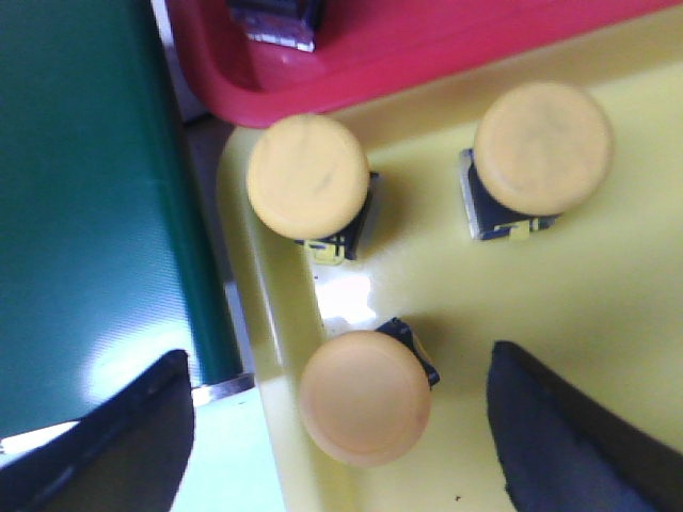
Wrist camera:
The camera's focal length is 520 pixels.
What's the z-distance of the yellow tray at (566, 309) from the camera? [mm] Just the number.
214
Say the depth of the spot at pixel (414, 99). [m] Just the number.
0.208
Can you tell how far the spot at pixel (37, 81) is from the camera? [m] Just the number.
0.180
